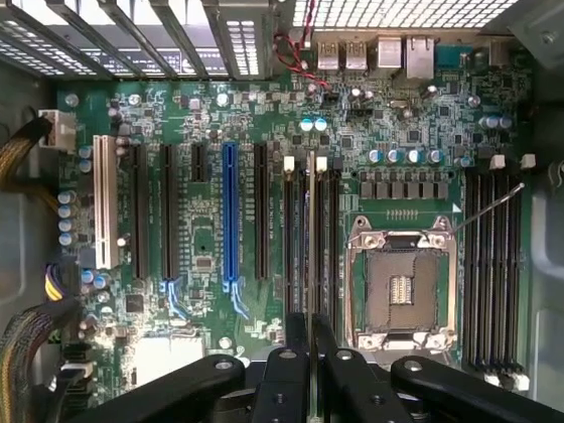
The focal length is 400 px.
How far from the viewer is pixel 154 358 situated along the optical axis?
0.270 m

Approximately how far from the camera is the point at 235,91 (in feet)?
0.865

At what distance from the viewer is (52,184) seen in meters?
0.259

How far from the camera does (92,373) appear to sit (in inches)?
10.67

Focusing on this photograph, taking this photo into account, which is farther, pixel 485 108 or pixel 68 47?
pixel 485 108

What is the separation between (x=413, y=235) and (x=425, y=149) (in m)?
0.059

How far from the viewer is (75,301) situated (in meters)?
0.219

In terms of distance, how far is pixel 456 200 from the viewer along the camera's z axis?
27.2cm

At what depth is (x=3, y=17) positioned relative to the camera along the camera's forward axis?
161 mm

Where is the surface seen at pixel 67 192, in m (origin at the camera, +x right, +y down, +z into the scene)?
(-0.140, -0.012, 0.256)

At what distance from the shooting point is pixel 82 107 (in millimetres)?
261

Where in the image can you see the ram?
(312, 235)

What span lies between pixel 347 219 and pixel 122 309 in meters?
0.166

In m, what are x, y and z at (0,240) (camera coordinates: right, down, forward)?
(-0.158, 0.016, 0.218)

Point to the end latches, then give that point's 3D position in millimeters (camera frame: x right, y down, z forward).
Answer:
(288, 163), at (4, -30, 249)

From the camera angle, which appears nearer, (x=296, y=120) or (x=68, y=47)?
(x=68, y=47)

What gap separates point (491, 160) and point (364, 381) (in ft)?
0.698

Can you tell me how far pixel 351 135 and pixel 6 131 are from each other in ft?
0.689

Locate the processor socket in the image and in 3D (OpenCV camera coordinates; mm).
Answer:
(398, 280), at (80, 47, 273)

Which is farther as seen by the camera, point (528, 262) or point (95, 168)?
point (528, 262)
